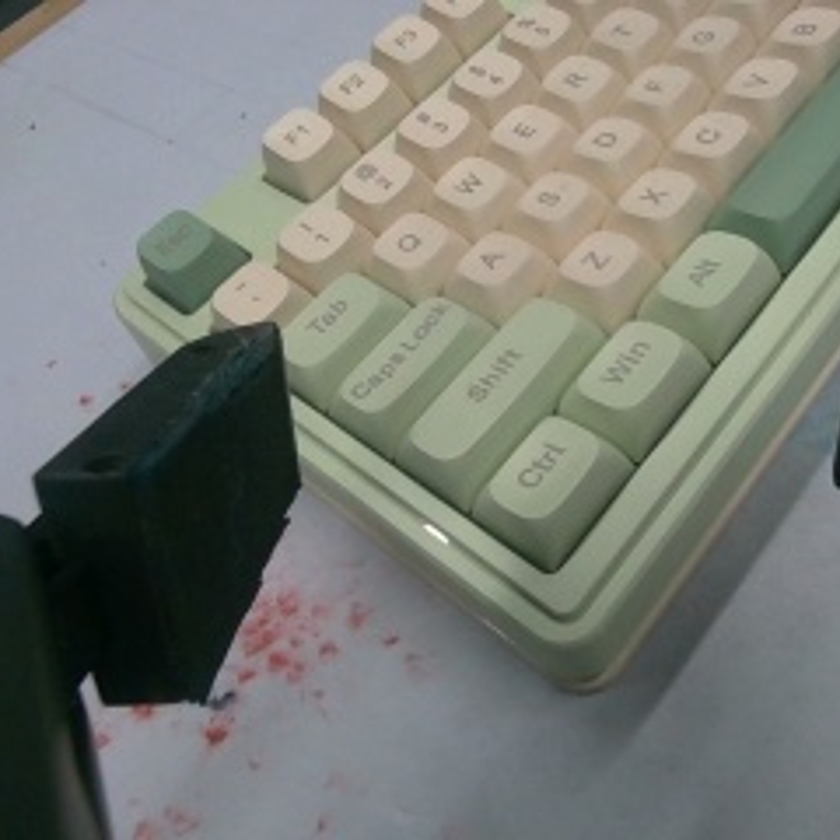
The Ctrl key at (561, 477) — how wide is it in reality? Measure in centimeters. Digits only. 2.2
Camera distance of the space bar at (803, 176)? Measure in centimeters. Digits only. 14.3
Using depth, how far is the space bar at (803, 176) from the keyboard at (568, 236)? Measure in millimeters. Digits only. 46
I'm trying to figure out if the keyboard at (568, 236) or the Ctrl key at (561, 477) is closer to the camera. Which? Ctrl key
